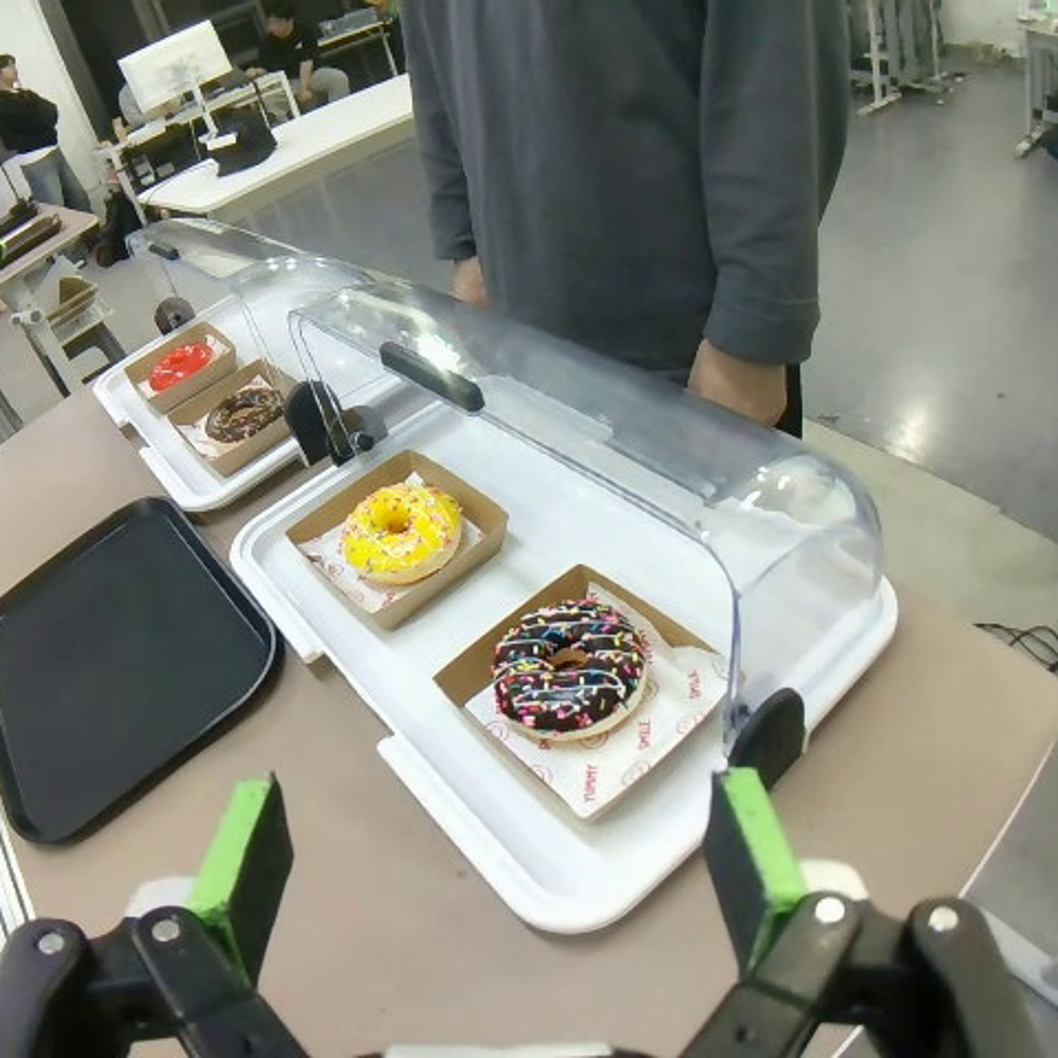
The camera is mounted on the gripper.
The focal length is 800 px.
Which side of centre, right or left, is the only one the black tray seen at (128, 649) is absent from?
Right.

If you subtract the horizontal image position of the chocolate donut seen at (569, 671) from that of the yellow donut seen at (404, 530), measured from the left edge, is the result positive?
No.

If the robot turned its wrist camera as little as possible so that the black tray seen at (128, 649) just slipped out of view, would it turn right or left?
Right.

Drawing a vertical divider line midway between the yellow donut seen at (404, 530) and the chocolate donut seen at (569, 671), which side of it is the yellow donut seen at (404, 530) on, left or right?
Left.

